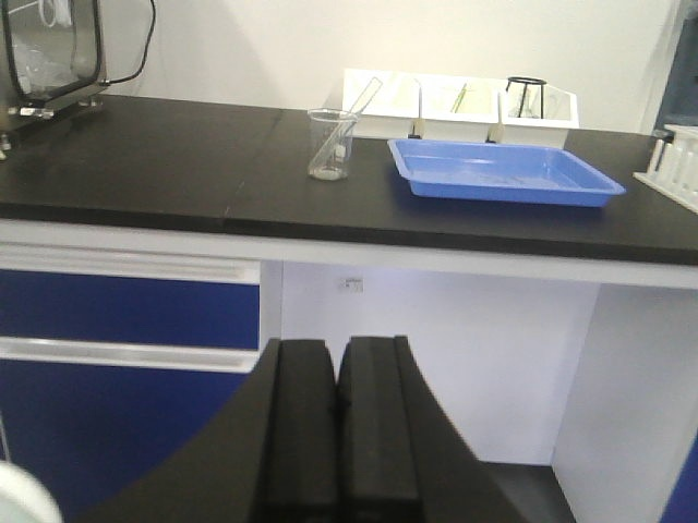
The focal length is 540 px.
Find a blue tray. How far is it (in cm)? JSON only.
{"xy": [442, 169], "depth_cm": 93.4}
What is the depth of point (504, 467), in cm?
132.1
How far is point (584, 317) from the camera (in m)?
1.152
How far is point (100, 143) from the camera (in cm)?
93.8
